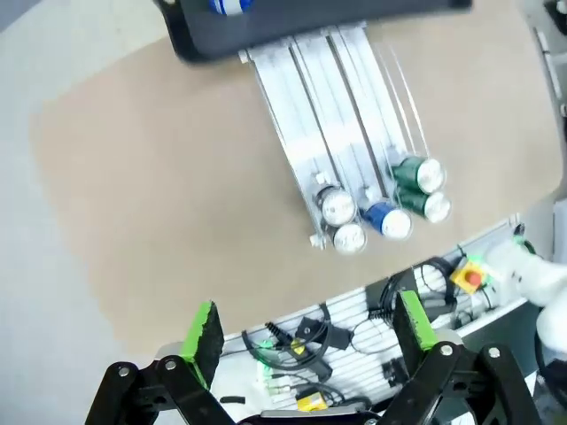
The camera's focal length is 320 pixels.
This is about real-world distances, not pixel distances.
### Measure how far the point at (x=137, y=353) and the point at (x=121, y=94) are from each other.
556 mm

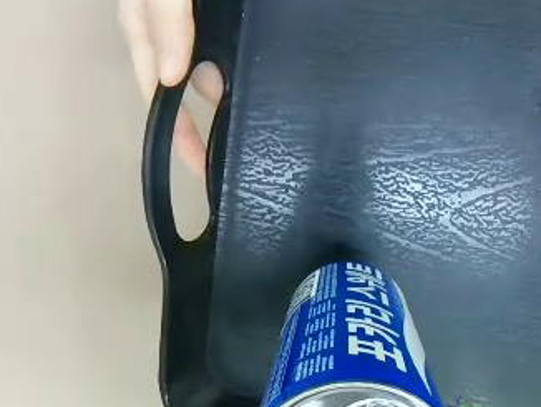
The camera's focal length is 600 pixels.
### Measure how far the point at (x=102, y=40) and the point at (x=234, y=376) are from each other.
314 mm

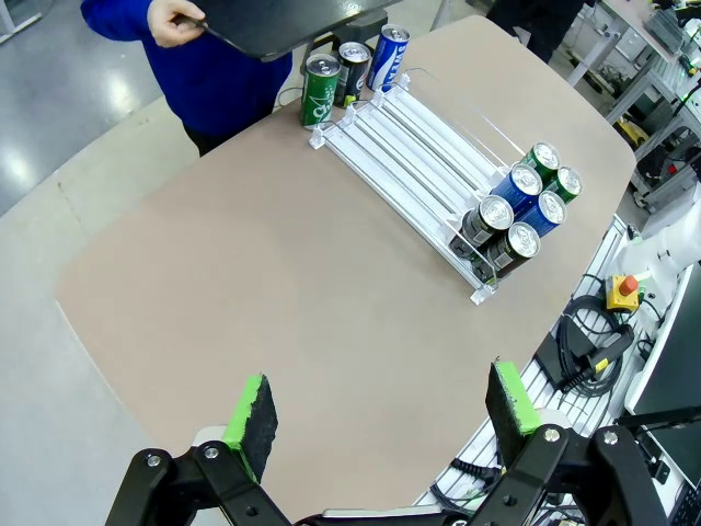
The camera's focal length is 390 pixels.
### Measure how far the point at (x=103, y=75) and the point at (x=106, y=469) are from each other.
1955 mm

